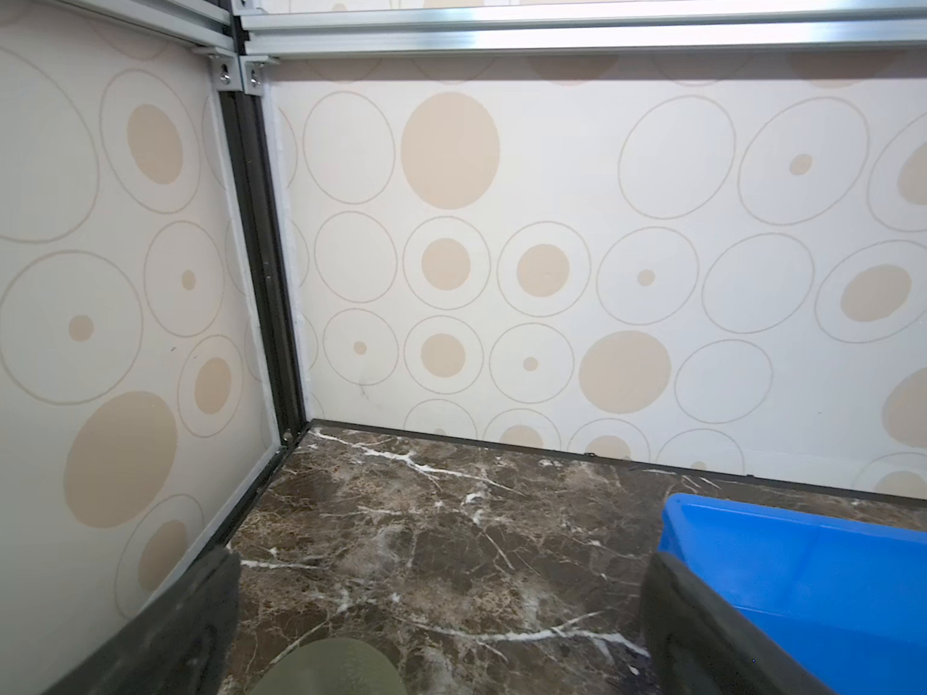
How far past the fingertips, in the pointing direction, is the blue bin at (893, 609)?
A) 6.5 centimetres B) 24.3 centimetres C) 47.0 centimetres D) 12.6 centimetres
D) 12.6 centimetres
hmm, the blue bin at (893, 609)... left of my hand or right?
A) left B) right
B) right
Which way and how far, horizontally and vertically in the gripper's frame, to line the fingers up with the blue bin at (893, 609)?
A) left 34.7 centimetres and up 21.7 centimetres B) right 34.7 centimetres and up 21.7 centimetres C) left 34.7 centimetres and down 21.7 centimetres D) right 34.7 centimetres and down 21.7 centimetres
D) right 34.7 centimetres and down 21.7 centimetres
